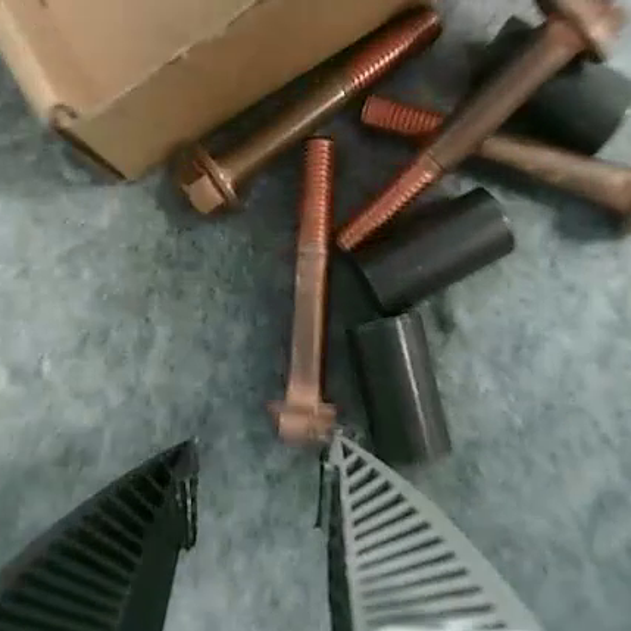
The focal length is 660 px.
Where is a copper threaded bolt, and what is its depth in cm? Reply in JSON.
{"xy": [209, 180], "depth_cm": 15.9}
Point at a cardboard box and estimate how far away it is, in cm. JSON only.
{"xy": [134, 58], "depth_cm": 17.5}
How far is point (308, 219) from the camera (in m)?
0.162
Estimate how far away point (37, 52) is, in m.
0.136
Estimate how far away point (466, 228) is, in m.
0.150
